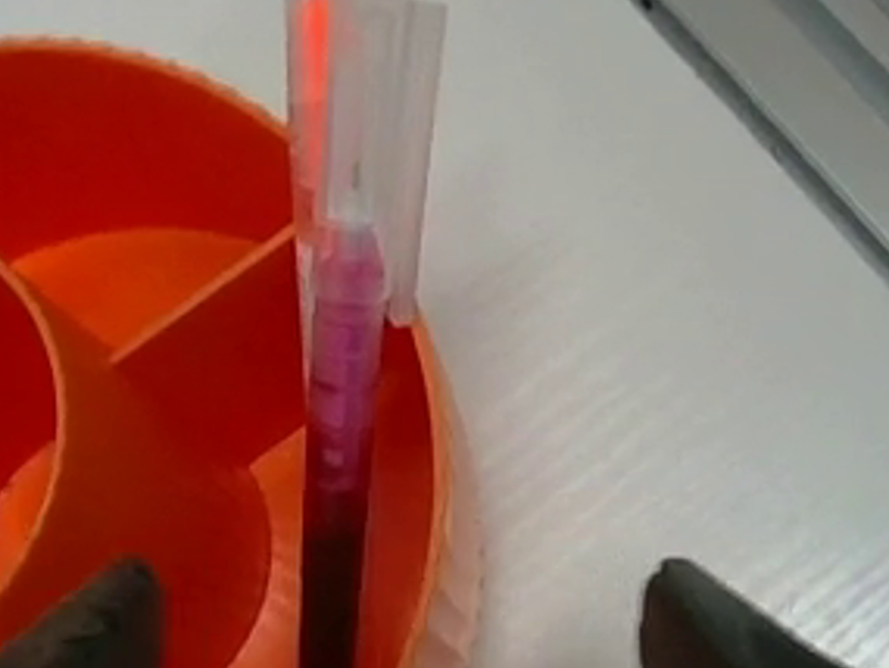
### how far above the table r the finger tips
Approximately 4.3 inches.

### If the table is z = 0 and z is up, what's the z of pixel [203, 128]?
Approximately 3.5 inches.

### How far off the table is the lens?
Approximately 10.1 inches.

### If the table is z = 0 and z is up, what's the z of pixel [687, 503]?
Approximately 0.0 inches.

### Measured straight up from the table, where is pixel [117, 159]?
Approximately 3.0 inches.

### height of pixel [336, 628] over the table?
Approximately 2.9 inches.

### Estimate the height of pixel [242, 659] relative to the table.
Approximately 0.8 inches.

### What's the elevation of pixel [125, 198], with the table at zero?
Approximately 2.5 inches.

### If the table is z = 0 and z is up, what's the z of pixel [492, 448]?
Approximately 0.0 inches.

